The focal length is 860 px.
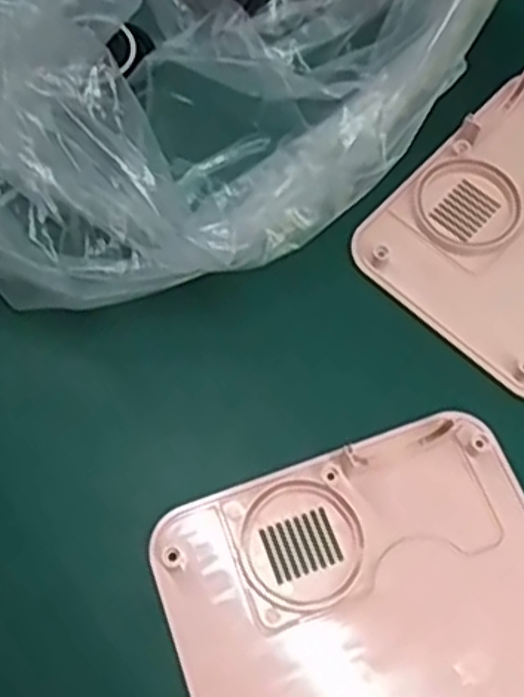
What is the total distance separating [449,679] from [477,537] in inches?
1.79

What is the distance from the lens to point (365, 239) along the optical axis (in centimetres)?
33.7

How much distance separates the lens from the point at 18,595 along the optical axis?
1.890ft

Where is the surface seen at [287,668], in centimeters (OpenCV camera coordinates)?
(0.8, 10.1, 28.5)

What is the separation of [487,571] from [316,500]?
0.06 metres

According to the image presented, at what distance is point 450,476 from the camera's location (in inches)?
12.00

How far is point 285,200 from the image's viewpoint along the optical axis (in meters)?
0.32

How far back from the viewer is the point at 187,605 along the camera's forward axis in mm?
287

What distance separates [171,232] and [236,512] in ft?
0.33

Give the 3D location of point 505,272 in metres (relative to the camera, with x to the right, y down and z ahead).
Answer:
(0.093, -0.030, 0.336)

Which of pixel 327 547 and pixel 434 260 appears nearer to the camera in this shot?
pixel 327 547

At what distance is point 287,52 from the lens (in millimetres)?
352

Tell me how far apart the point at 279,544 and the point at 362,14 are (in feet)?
0.72

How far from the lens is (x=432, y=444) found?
12.11 inches

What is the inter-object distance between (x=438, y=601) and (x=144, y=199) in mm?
164

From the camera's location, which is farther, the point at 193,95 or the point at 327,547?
the point at 193,95

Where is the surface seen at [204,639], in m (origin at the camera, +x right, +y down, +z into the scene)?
(-0.019, 0.093, 0.284)

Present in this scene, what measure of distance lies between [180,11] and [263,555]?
0.763 ft

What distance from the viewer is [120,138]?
0.30m

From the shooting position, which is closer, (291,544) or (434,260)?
(291,544)

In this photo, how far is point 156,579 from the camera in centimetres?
28.7
